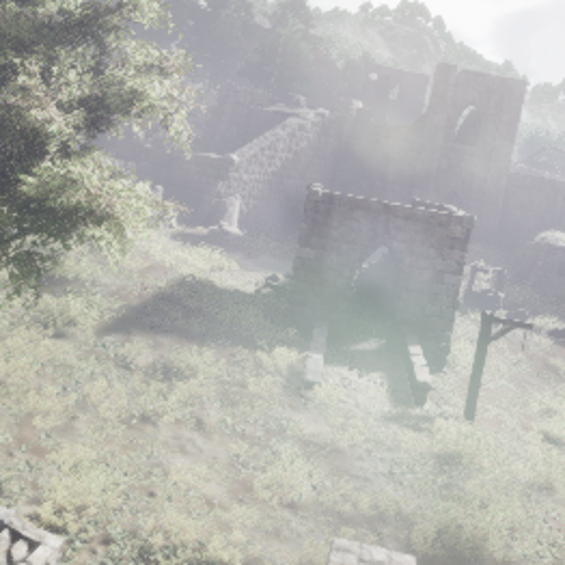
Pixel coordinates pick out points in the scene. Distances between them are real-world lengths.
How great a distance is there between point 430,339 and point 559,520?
9977mm

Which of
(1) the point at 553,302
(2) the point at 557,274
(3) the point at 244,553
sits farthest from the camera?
(2) the point at 557,274

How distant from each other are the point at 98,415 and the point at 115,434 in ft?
2.85

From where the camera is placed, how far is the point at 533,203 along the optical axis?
43.3m

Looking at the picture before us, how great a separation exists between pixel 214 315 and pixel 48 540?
36.8 ft

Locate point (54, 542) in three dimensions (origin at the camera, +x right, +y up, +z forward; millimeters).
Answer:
(-3343, -3879, 11935)

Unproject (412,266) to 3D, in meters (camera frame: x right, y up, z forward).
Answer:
(4.77, 0.64, 24.37)

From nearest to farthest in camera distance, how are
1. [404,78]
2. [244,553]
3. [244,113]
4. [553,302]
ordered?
[244,553]
[553,302]
[244,113]
[404,78]

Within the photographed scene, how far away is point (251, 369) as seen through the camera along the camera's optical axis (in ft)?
63.6

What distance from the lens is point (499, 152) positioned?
42716 millimetres

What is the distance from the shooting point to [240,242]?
120 ft

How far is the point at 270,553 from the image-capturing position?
1360cm

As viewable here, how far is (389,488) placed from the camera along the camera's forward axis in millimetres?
15793

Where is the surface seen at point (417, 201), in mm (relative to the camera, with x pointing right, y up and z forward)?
(5980, 3578, 29367)

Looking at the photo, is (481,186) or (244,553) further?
(481,186)

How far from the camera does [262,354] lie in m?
20.3

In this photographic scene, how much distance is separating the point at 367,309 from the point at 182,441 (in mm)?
14821

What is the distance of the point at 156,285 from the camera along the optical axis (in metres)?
24.2

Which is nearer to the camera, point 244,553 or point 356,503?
point 244,553

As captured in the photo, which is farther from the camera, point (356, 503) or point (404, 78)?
point (404, 78)

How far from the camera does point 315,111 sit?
43.5m

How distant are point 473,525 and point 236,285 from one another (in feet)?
53.4

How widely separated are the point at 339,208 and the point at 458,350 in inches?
283
